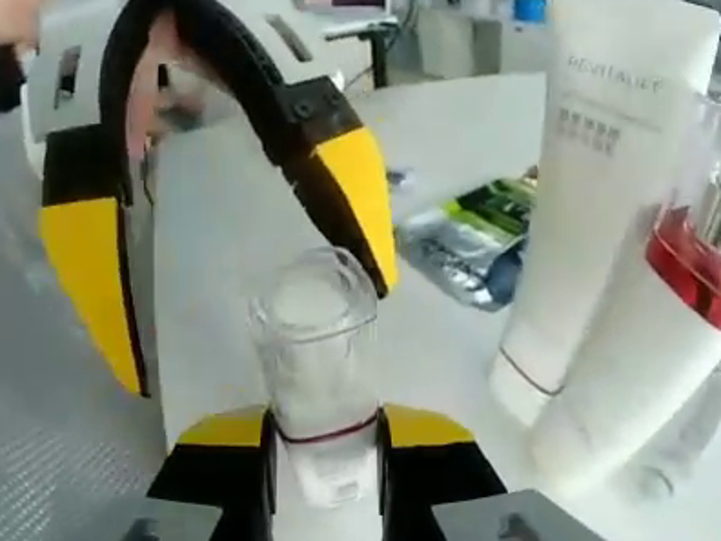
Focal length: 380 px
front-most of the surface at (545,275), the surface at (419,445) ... the surface at (419,445)
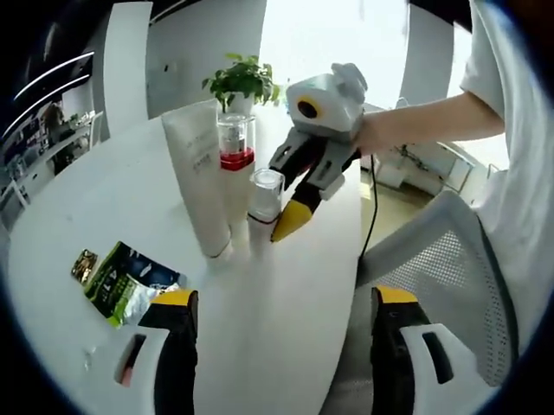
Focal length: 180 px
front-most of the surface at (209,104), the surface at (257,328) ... the surface at (209,104)
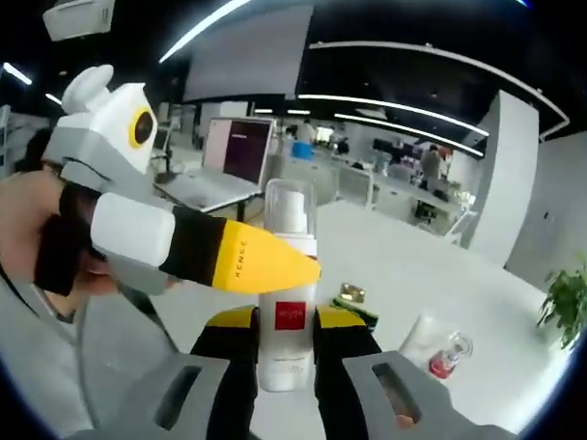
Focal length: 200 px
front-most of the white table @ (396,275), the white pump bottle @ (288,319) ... the white pump bottle
